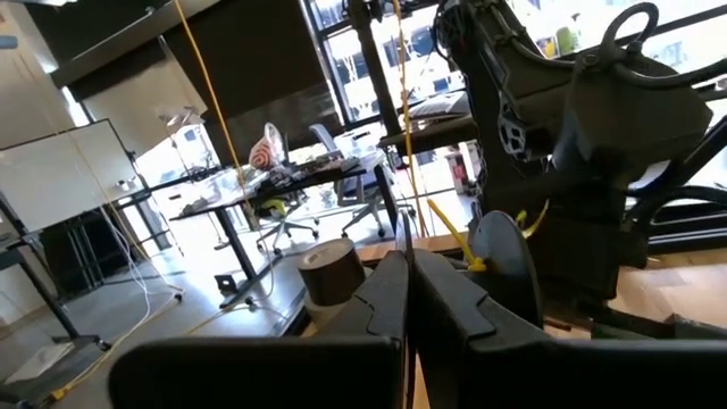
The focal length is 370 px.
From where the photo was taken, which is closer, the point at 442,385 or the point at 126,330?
the point at 442,385

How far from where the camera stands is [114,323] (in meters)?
3.35

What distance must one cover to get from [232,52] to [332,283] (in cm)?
328.3

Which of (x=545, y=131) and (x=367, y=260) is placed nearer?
(x=545, y=131)

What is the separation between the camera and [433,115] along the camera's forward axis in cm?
126.9

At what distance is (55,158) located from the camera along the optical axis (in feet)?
10.96

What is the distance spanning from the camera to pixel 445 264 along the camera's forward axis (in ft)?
0.30

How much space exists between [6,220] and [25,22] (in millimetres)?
2218

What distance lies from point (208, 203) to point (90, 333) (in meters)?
1.73

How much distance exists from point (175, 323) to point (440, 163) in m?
2.70

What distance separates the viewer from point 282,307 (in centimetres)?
273.9

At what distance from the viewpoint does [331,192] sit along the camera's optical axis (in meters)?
3.64

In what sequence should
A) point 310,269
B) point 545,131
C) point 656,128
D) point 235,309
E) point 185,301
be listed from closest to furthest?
point 656,128 → point 545,131 → point 310,269 → point 235,309 → point 185,301

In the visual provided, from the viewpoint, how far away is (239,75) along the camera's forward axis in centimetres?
337.1

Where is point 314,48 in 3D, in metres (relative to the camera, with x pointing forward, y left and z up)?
(3.167, 0.456, 1.381)

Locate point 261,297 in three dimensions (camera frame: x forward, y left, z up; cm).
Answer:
(302.2, 86.4, -73.2)

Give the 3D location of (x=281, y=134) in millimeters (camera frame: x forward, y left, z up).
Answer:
(3509, 818, 701)

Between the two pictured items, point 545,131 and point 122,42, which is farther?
point 122,42

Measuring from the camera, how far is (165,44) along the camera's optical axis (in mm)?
3423

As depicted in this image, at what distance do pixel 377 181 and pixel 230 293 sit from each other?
68.60 inches

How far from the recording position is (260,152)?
346.8 cm

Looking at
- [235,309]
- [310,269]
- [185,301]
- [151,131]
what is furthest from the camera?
[151,131]

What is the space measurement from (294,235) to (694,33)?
3504 mm
